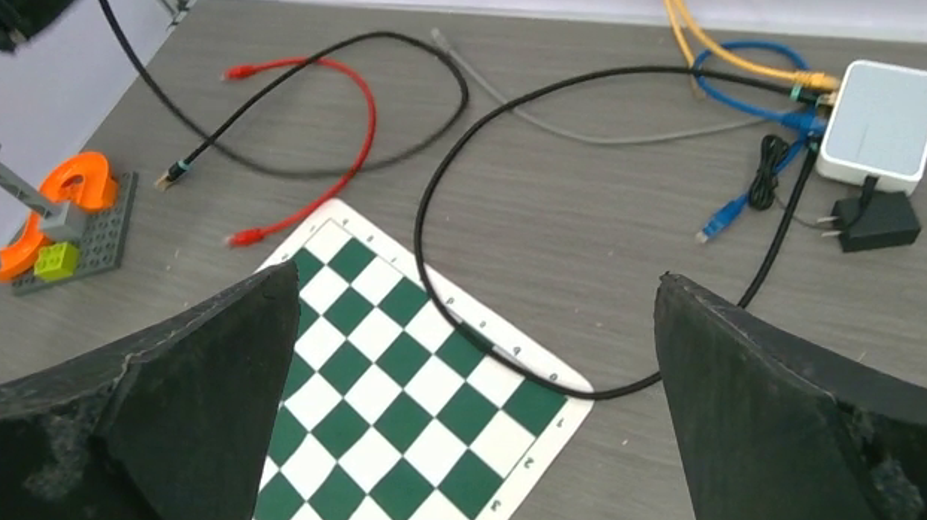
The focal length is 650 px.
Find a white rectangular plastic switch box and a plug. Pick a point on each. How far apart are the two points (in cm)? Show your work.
White rectangular plastic switch box: pixel (880, 133), depth ~ 48.9 cm
Plug: pixel (875, 219), depth ~ 47.0 cm
Difference in the image plane ~ 6.8 cm
Depth difference = 48.9 - 47.0 = 1.9 cm
Distance = sqrt(difference in the image plane**2 + depth difference**2) = sqrt(6.8**2 + 1.9**2) = 7.1 cm
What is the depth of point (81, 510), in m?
0.071
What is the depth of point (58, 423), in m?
0.067
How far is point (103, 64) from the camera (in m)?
0.883
